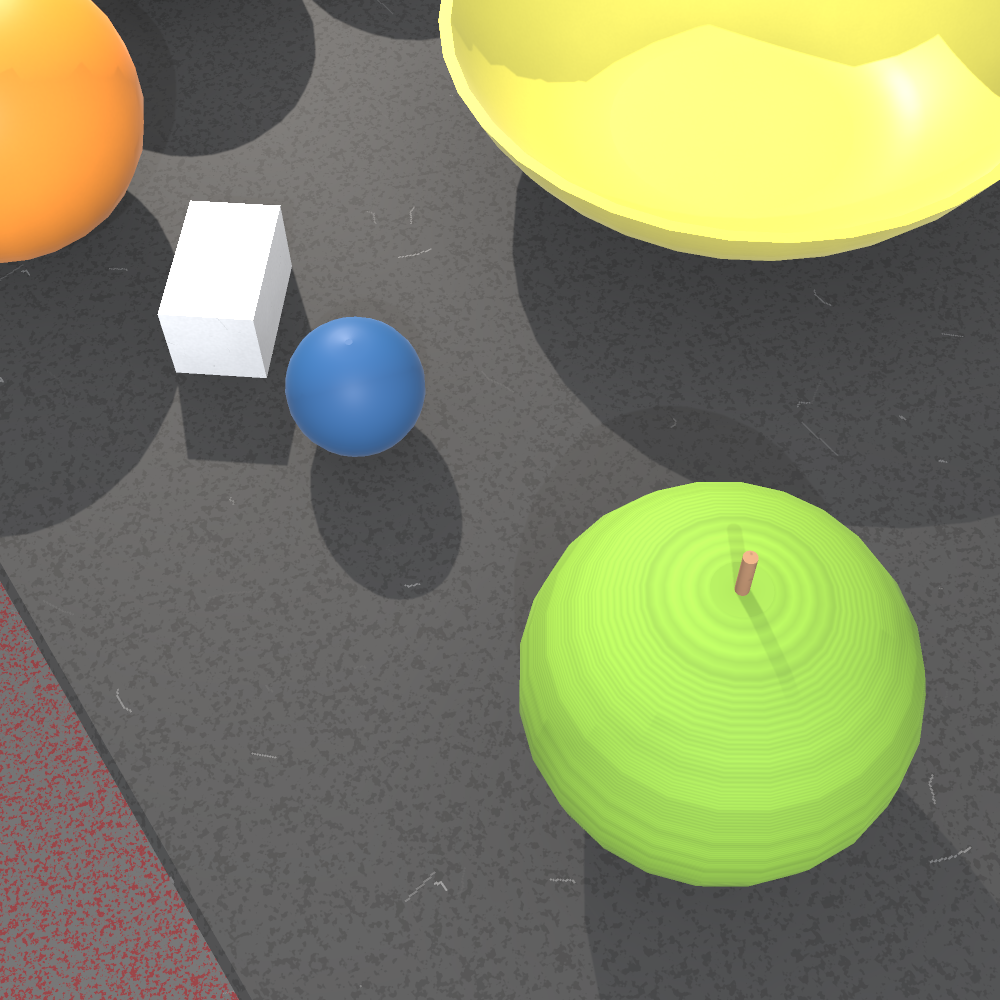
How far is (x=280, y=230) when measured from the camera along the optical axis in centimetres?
34.7

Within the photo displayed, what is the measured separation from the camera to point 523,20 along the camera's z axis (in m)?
0.385

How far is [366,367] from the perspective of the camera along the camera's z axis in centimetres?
30.6

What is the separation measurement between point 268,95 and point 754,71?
13.6 cm

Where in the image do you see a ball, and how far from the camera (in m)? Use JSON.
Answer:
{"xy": [355, 386], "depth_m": 0.305}

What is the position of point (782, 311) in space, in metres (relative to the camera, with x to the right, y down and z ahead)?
(0.070, -0.047, 0.353)

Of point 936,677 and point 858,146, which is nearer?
point 936,677

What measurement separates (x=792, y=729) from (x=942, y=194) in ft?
0.567

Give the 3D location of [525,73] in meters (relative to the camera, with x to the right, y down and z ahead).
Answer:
(0.007, -0.115, 0.380)

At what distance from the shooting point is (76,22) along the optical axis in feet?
1.071

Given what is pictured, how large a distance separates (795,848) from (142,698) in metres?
0.139

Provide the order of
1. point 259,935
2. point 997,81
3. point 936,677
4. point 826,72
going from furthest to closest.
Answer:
1. point 826,72
2. point 997,81
3. point 936,677
4. point 259,935

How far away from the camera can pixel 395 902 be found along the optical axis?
27.2 centimetres

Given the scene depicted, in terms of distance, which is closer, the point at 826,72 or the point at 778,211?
the point at 778,211

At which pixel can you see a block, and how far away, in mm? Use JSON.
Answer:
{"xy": [226, 289], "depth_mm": 330}

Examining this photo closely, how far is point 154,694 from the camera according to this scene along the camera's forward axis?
297mm

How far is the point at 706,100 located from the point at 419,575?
0.545 feet

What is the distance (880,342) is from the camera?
347 millimetres

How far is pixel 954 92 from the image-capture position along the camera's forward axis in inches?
14.70
